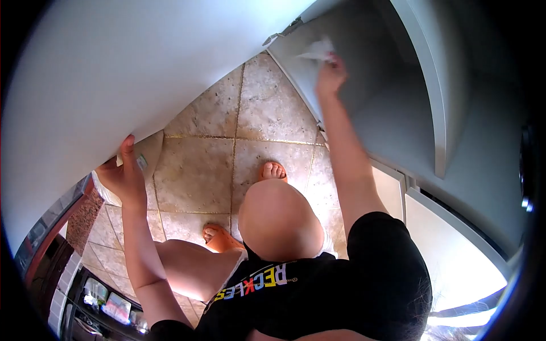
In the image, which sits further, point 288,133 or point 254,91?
point 288,133

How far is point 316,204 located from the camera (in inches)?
30.08

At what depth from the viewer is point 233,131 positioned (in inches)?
22.21

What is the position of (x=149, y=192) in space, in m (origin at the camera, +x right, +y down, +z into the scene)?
(-0.454, 0.100, 0.562)

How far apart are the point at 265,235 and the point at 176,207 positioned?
0.503 m

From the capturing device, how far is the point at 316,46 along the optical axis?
351 millimetres

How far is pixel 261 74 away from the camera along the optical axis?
516mm

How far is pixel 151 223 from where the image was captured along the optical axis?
59.9 cm

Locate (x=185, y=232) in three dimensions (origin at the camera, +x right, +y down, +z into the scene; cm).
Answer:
(-34.6, 28.1, 65.6)

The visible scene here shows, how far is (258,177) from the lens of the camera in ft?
2.060

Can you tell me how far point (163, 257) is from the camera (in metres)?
0.332

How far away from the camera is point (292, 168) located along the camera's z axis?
66.0 centimetres

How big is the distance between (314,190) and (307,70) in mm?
492

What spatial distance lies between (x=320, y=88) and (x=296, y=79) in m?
0.094

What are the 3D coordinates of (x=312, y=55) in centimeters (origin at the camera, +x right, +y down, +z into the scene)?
(11.4, -27.8, 36.2)

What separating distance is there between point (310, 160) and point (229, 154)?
0.309 m

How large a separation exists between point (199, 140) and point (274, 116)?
262 mm

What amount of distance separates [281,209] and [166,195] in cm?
52.0

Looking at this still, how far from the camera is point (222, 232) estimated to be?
0.649m

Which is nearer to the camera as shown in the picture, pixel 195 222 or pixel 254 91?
pixel 254 91
